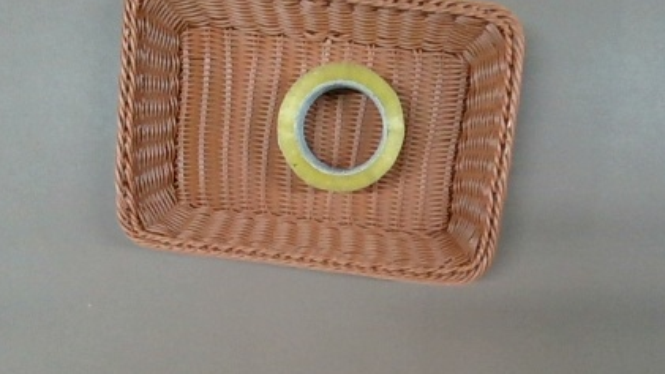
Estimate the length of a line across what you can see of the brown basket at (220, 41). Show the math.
Physical span ≈ 34.3 cm
Edge pixels: (120, 100), (510, 149)
Span in the image = √((510 - 120)² + (149 - 100)²) = 393 px
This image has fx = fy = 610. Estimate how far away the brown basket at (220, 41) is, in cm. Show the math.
Distance from the camera = focal length · physical span / span in the image = 610 · 34.3 / 393 = 53.2 cm
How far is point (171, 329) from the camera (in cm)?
64.0
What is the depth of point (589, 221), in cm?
60.8
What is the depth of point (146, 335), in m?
0.64
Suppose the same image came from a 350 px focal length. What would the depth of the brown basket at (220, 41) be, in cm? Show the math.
Distance from the camera = focal length · physical span / span in the image = 350 · 34.3 / 393 = 30.5 cm
